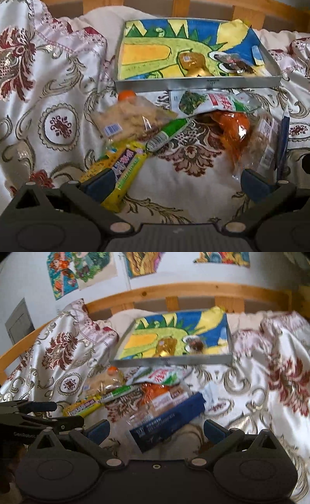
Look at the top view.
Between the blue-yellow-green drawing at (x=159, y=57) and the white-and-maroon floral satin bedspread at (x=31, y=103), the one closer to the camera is the white-and-maroon floral satin bedspread.
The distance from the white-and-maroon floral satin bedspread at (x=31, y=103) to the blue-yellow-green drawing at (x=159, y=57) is twenty-nine centimetres.
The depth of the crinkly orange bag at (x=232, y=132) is twenty-six centimetres.
